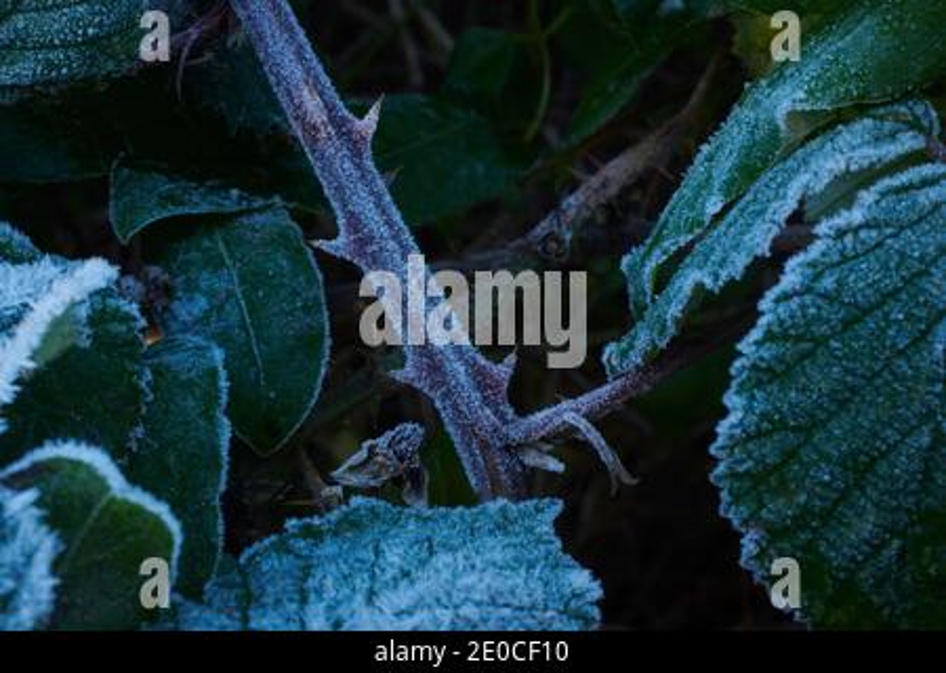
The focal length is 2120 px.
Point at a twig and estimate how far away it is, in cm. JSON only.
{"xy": [602, 188], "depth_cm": 33.5}
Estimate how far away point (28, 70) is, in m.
0.286
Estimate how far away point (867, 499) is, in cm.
25.1
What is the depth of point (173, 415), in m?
0.272
